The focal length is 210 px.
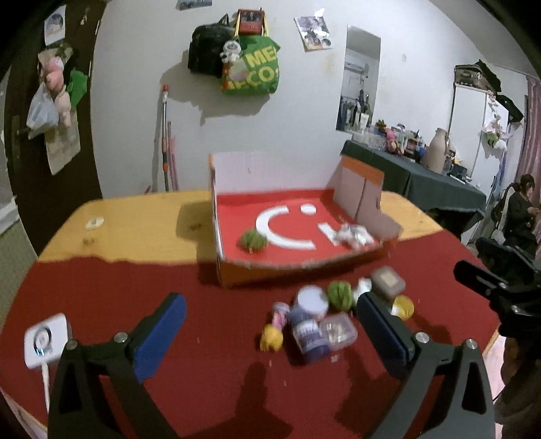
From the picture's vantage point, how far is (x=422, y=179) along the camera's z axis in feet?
2.613

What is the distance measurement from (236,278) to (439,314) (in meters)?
0.286

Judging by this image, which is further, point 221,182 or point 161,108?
point 161,108

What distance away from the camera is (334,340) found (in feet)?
0.589

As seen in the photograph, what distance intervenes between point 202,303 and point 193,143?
47.18 inches

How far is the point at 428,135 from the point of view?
1.290 meters

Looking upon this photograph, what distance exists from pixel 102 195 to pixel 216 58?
1.217m

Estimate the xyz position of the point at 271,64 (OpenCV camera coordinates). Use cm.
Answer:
(0.4, -89.1, 82.6)

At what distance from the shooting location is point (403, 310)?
0.660 ft

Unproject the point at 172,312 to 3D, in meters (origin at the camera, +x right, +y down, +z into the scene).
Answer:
(-0.046, 0.037, 0.086)

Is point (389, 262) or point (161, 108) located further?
point (161, 108)

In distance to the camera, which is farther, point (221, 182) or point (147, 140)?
point (147, 140)

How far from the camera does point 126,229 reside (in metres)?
0.320

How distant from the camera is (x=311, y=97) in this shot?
1091mm

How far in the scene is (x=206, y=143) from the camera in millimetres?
1163

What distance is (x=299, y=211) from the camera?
399mm

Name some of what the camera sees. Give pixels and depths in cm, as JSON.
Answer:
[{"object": "open cardboard box", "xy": [236, 270], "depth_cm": 21.7}, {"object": "wooden table", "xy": [135, 220], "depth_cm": 34.7}, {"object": "yellow lid", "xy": [402, 307], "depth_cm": 20.4}, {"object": "green pompom", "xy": [253, 240], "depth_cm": 28.2}, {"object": "red cloth", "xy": [225, 326], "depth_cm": 19.4}, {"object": "dark jar", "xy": [309, 334], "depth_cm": 16.7}]

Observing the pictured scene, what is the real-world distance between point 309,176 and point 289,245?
0.579 feet
